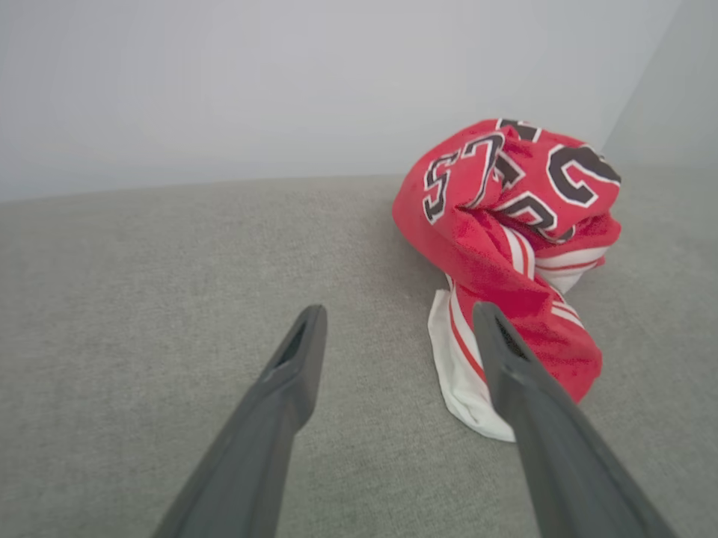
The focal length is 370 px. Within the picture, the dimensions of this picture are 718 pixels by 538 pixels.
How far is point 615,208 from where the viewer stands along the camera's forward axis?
0.370 metres

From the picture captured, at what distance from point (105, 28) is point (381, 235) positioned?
0.345m

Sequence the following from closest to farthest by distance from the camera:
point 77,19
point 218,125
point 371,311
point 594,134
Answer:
point 371,311
point 77,19
point 218,125
point 594,134

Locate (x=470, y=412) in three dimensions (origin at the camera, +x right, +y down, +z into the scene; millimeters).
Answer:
(61, 78, 195)

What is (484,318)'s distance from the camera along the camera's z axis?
90 millimetres

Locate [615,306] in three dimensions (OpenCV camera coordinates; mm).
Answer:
(195, 29, 260)

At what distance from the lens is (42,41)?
1.202 ft

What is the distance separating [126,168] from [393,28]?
368mm

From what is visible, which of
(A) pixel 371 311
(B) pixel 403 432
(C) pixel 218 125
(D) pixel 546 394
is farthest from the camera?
(C) pixel 218 125

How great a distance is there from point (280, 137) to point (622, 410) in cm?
47.0

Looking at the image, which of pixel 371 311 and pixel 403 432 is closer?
pixel 403 432

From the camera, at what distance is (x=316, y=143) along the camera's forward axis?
515mm

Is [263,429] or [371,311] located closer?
[263,429]

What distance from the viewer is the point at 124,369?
21.8 centimetres

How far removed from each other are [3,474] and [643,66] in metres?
0.877

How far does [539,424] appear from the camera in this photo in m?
0.063

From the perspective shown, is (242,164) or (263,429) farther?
(242,164)

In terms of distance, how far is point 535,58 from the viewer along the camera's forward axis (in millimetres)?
506

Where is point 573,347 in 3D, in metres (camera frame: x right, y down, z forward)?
(0.117, 0.043, 0.189)

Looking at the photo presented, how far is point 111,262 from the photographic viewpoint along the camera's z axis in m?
0.281

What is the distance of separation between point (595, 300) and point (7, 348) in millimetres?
386

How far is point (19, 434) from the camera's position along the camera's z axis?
193 millimetres

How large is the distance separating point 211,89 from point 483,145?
1.192 ft
